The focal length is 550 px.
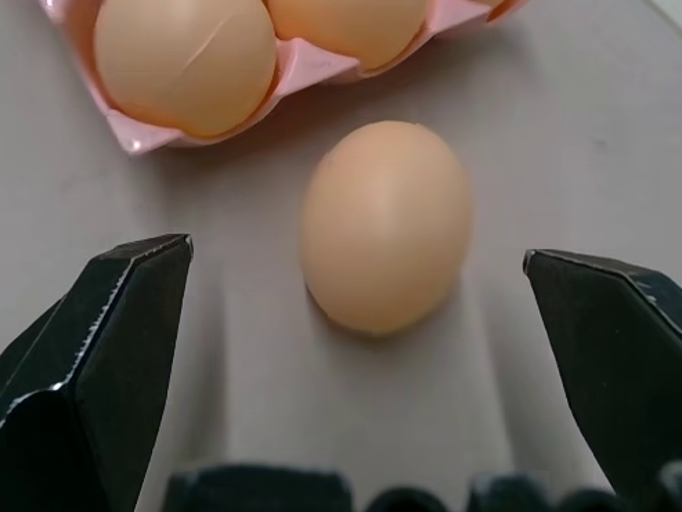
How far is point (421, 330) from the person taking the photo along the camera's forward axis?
0.128 metres

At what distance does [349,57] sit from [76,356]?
9.6 cm

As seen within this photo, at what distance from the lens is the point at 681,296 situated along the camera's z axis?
0.072 metres

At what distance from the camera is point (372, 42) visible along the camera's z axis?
5.01 inches

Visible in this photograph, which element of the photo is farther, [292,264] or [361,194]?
[292,264]

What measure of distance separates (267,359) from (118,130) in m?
0.056

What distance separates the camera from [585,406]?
0.279 feet

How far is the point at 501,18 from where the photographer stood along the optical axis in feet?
0.508

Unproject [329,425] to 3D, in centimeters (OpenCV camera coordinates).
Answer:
(-0.2, 3.5, 11.5)

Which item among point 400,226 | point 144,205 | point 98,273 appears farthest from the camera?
point 144,205

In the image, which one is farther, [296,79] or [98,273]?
[296,79]

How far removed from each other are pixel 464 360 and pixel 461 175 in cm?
4.2

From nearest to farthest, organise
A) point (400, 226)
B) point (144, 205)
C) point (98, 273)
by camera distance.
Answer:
point (98, 273) → point (400, 226) → point (144, 205)

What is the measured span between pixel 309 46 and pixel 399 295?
0.197 feet

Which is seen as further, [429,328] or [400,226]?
[429,328]

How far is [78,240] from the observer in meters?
0.120

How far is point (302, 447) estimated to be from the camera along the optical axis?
0.112 metres

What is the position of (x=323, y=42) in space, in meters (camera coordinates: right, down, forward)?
(-0.004, -0.050, 0.125)

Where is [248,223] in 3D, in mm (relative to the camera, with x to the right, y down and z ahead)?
(-22, -8, 130)

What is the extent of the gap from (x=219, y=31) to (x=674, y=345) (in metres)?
0.092

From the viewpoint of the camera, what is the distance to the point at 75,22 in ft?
0.368

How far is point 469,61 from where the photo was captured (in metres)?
0.166

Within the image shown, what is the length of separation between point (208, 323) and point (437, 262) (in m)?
0.050
